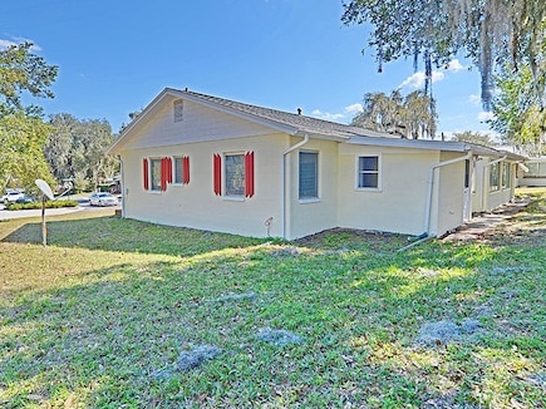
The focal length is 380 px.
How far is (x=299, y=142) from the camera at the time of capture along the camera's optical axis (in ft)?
28.2

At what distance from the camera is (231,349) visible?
131 inches

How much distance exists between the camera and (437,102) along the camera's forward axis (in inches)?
956

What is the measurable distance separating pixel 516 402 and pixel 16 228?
1376 cm

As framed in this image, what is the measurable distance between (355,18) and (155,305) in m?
7.00

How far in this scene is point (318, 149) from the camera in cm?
929

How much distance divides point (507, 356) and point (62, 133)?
47549 mm

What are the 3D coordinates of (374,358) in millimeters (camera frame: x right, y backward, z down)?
(789, -3032, 1192)

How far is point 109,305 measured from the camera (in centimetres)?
464

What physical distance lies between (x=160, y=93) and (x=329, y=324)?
9.09 metres

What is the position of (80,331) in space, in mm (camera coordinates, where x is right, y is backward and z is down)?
(-1941, -3897, 1281)

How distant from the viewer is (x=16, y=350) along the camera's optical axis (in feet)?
11.5

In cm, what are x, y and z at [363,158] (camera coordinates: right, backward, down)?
(228, -966, -117)

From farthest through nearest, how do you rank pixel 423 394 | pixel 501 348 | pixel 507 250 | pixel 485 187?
pixel 485 187
pixel 507 250
pixel 501 348
pixel 423 394

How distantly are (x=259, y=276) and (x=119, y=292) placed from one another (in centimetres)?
193

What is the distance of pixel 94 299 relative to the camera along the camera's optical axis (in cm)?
492

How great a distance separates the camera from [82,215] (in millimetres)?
16472

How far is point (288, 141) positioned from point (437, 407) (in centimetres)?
673

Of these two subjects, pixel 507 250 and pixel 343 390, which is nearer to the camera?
pixel 343 390

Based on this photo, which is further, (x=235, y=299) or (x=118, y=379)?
(x=235, y=299)

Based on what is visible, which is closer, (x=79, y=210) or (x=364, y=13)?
(x=364, y=13)

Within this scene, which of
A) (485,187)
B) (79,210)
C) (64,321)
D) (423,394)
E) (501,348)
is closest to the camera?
(423,394)

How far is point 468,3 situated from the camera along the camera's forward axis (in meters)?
5.87
